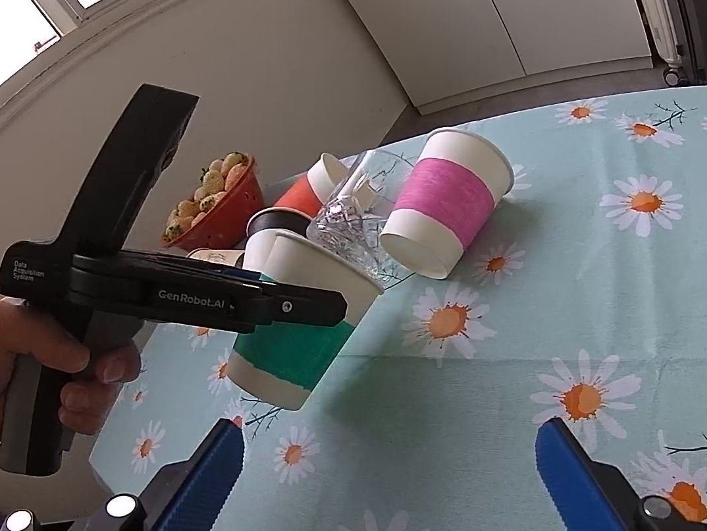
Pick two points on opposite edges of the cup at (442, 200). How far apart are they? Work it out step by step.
Actual size ≈ 6.1 cm
Edge pixels: (405, 181), (484, 223)
Size in the image = √((484 − 405)² + (223 − 181)²) = 89 px
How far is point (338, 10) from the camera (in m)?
1.20
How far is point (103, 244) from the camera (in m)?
0.14
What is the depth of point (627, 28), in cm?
92.9
